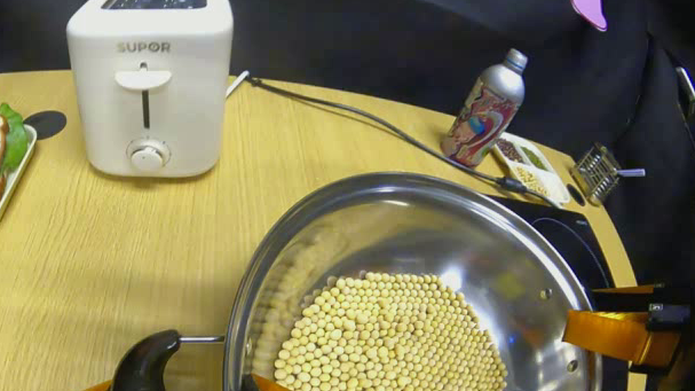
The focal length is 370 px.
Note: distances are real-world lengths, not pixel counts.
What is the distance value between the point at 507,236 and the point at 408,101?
46.2cm

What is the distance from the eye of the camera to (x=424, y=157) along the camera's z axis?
451 mm

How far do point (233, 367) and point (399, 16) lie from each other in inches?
23.00

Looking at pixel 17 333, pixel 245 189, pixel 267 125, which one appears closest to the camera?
pixel 17 333

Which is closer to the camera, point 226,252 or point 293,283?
point 293,283

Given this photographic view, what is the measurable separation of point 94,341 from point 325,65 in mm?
525

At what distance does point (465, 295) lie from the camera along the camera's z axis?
264mm

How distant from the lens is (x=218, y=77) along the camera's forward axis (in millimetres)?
229

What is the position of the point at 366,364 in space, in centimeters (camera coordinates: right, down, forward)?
(1.9, 10.8, 19.7)

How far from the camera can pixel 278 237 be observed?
0.541 feet

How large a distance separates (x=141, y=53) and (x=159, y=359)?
0.199m

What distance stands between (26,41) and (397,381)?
606 millimetres

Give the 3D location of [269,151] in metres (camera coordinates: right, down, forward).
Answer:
(-0.074, -0.049, 0.352)

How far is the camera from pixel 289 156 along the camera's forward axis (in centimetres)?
35.7

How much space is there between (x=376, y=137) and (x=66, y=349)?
0.397 metres

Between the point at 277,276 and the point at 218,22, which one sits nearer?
the point at 277,276

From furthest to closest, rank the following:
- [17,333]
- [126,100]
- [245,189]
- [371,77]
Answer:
[371,77] → [245,189] → [126,100] → [17,333]

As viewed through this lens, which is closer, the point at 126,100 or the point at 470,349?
the point at 126,100

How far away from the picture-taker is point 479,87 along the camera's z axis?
1.346ft

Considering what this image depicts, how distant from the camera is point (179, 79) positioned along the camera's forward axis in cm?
21.1

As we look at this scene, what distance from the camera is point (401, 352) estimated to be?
21.1 centimetres

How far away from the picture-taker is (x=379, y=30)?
53.5 centimetres

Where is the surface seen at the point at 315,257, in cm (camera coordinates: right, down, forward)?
(-1.7, 3.9, 20.4)
